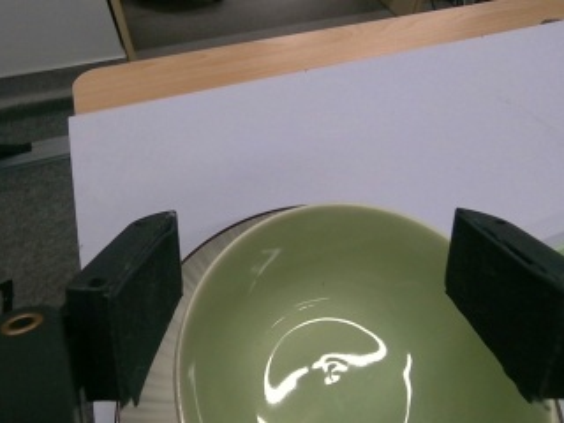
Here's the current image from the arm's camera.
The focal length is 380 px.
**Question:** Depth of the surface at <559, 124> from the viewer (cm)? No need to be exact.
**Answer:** 31cm

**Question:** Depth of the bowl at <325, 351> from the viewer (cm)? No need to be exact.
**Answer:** 19cm

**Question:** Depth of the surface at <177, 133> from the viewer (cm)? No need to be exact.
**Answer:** 28cm

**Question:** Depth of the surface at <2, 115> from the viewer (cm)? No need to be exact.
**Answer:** 115cm

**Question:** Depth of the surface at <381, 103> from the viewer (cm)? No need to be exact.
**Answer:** 32cm

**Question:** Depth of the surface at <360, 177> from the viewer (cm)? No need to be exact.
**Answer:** 27cm

